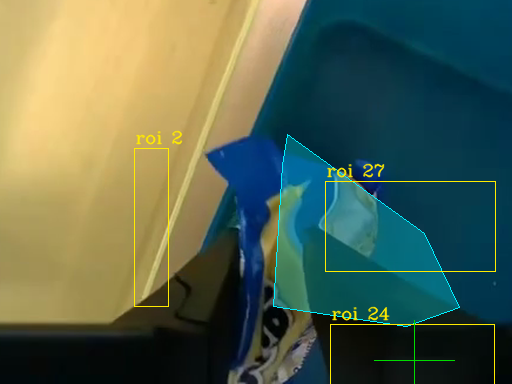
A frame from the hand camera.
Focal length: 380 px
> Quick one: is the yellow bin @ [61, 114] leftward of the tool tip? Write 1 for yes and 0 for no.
1
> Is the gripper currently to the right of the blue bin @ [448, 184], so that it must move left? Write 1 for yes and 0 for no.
0
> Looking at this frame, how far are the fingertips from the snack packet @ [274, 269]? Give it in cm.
1.9 centimetres.
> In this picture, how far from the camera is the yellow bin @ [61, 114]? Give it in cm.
18.7 centimetres.
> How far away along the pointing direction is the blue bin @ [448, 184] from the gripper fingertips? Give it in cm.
7.6 centimetres.
